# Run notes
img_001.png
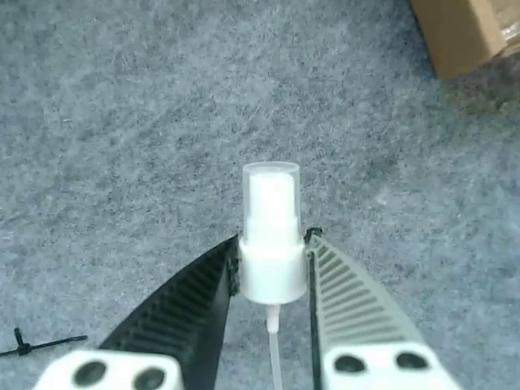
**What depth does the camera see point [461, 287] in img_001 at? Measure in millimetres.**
164 mm

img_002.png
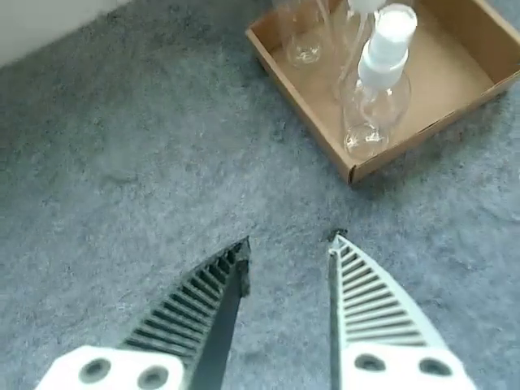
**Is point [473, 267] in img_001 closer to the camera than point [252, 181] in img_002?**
yep

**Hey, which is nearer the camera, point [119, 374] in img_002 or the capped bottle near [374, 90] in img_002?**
point [119, 374] in img_002

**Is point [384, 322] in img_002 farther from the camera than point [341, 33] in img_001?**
nope

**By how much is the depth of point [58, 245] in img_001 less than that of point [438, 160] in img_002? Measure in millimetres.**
108 mm

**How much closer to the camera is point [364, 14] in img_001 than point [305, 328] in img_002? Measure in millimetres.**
123 mm

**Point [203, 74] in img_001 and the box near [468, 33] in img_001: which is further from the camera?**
point [203, 74] in img_001

